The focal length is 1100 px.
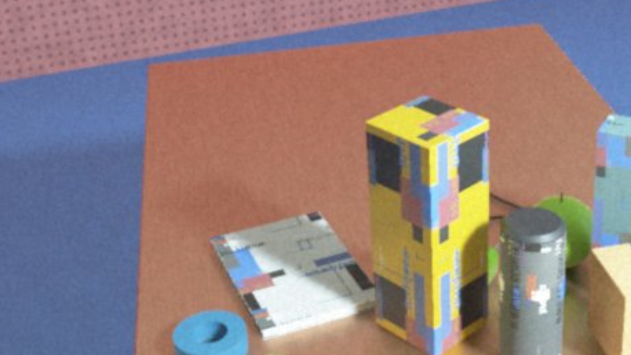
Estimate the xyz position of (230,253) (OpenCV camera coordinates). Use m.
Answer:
(-0.084, 0.076, 1.101)

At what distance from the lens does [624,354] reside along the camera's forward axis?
89.8cm

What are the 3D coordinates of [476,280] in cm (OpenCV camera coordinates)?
(13.9, 8.9, 95.3)

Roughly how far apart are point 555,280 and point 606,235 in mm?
119

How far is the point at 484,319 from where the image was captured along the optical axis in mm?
982

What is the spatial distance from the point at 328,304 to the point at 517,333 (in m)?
0.188

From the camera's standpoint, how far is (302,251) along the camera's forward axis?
109.6 centimetres

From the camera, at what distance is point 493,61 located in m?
1.504

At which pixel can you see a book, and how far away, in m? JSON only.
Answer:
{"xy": [294, 274], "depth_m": 1.061}

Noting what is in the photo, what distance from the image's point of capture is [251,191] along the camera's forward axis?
1230 millimetres

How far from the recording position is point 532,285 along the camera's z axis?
0.879m

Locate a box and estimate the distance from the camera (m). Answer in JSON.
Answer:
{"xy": [626, 310], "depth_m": 0.876}

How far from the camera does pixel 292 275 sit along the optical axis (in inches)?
41.69

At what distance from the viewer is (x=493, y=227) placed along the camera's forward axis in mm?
1128

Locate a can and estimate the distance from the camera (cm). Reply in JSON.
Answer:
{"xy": [531, 288], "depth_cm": 88.0}
